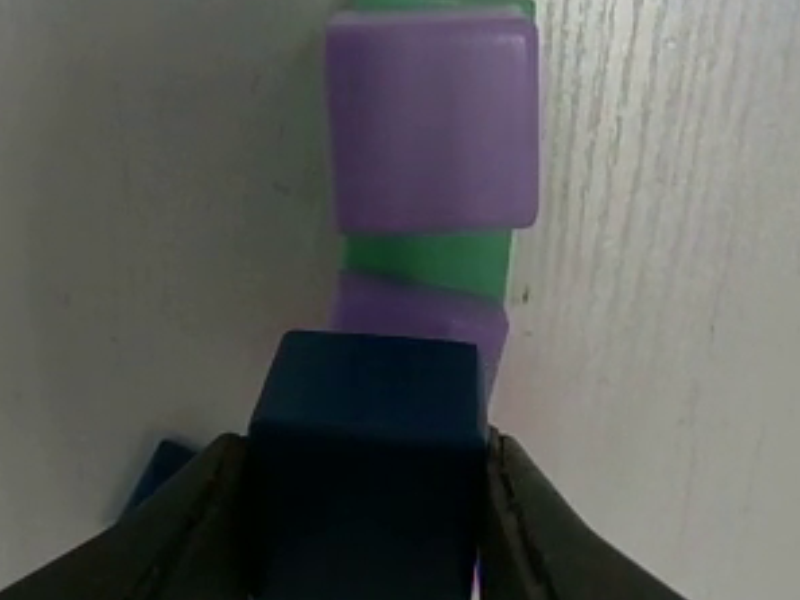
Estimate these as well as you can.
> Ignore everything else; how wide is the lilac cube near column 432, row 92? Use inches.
1.1 inches or so.
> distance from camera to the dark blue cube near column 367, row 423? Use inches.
It's about 5.1 inches away.
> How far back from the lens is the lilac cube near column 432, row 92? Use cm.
It's about 14.5 centimetres away.
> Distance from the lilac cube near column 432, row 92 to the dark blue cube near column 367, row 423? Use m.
Close to 0.047 metres.
